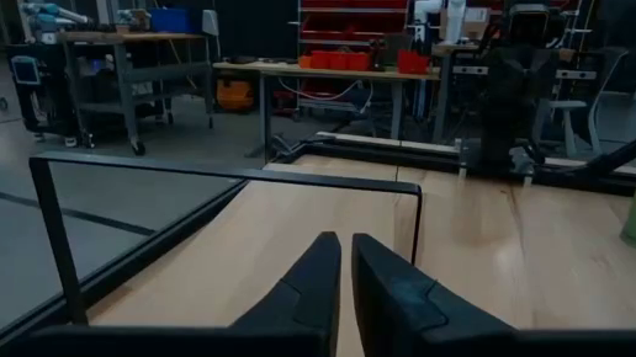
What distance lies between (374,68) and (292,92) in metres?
0.967

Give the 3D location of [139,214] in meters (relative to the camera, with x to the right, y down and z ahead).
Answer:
(-1.015, 0.208, 2.260)

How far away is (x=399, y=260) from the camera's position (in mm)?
87

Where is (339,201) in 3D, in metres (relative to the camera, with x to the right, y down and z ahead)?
(0.027, 0.029, 0.503)

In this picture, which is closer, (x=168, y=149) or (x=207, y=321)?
(x=207, y=321)

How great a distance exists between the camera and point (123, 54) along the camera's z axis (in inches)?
118.15

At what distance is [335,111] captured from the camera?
3.643m

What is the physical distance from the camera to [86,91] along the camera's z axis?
329.2 cm

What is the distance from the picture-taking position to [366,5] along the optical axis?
11.318 ft

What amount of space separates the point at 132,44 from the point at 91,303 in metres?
3.394

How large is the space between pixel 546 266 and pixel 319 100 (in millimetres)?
3117

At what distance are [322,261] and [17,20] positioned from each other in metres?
5.361

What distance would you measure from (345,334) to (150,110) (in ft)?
12.916

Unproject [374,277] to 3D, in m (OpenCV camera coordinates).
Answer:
(0.012, 0.021, 0.082)

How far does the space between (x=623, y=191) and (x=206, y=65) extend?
345.4 centimetres

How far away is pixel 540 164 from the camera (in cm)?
71.6

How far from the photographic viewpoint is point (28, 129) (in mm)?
3481

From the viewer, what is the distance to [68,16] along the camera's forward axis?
322.2 cm

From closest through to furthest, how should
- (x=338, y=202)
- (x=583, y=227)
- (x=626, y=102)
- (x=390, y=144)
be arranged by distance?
(x=338, y=202), (x=583, y=227), (x=390, y=144), (x=626, y=102)

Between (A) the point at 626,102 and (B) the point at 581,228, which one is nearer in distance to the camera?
(B) the point at 581,228

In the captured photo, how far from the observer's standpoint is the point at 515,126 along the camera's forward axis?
0.684 meters

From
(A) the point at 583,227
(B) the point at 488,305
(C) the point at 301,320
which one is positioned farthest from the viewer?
(A) the point at 583,227

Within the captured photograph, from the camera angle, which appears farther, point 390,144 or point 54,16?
point 54,16
